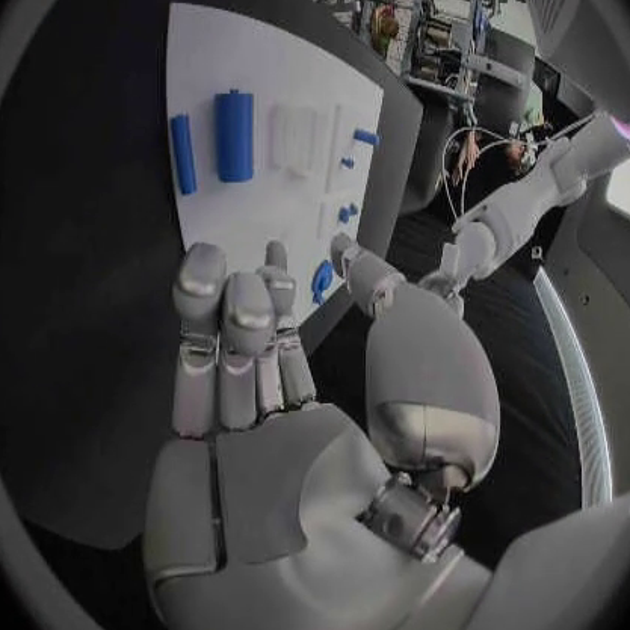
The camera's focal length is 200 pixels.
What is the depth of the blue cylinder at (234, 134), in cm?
13.0
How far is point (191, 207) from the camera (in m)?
0.149
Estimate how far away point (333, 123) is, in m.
0.243
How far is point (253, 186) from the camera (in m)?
0.194
